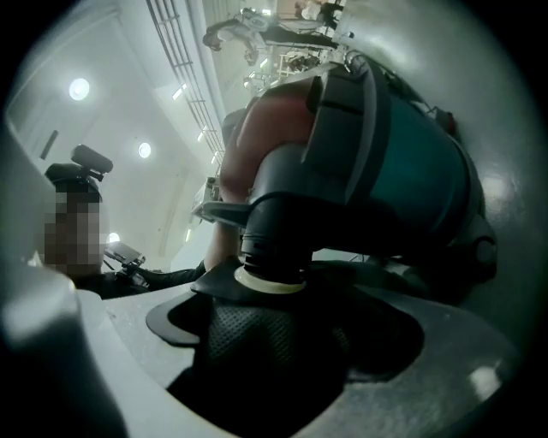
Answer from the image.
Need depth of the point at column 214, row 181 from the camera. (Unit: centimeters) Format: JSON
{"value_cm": 27.1}

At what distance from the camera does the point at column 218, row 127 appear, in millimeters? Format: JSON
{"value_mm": 3553}

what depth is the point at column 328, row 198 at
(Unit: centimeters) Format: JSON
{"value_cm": 12.1}

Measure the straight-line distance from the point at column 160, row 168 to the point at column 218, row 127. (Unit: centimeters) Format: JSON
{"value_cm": 323.5}

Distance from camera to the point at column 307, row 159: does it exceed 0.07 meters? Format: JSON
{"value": true}

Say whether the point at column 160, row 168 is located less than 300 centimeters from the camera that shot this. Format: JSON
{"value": false}

